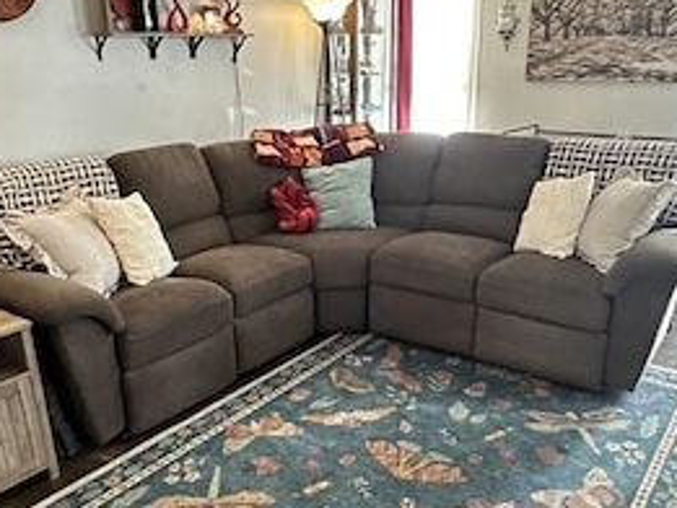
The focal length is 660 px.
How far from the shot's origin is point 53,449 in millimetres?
2260

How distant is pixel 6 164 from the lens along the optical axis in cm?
312

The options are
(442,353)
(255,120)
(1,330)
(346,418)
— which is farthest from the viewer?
(255,120)

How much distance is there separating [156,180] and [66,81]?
0.68m

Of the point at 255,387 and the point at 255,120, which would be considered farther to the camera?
the point at 255,120

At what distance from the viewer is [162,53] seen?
3811 mm

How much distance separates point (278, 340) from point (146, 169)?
3.55ft

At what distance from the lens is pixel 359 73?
509cm

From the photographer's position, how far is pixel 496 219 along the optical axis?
3612 millimetres

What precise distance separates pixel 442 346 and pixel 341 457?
102 centimetres

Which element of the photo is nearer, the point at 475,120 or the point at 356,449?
the point at 356,449

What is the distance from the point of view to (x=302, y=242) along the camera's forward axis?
3.49 metres

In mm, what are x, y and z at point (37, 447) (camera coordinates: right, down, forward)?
(-1046, 677, 2217)

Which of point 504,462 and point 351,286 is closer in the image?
point 504,462

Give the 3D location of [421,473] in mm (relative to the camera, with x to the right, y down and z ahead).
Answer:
(288, 781, 2296)

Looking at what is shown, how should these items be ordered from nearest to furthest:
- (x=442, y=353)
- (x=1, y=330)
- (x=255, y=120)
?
(x=1, y=330), (x=442, y=353), (x=255, y=120)

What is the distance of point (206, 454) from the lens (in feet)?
7.89

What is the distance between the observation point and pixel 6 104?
313cm

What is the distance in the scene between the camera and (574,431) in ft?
8.40

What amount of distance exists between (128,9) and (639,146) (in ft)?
8.73

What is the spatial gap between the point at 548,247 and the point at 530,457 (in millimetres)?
1098

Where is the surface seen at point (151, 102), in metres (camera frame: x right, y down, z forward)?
(-1.07, -0.84, 3.79)

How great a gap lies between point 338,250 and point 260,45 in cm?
181
